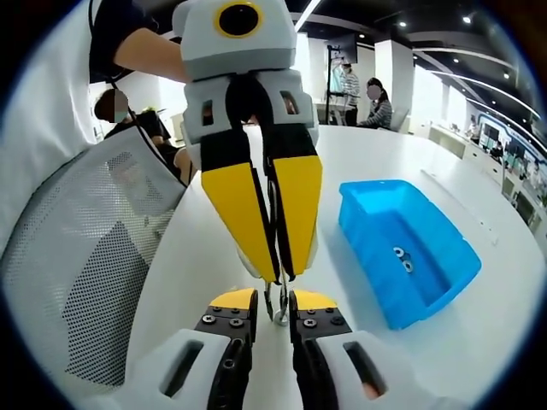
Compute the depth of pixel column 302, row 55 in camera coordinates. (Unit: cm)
279.7
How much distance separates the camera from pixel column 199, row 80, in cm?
9.4
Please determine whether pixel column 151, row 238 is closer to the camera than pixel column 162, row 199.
yes
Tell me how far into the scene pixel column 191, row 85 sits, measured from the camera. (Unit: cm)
9.2
